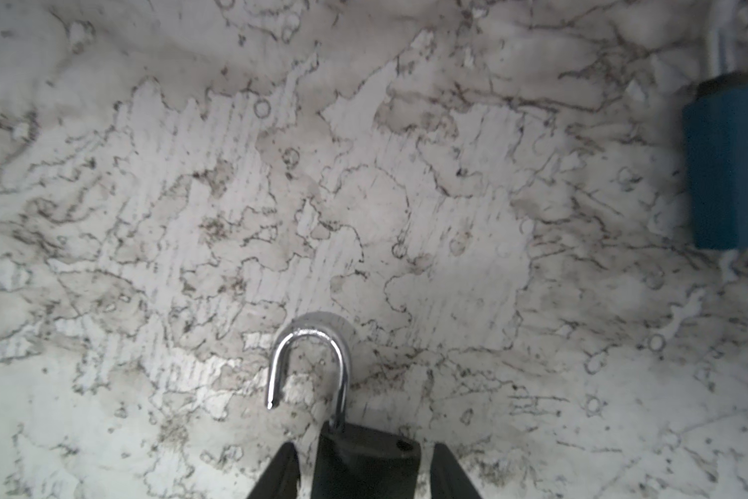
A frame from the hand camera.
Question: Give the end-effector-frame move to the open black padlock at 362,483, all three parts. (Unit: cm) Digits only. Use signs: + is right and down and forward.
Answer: [0.0, 0.5, -0.2]

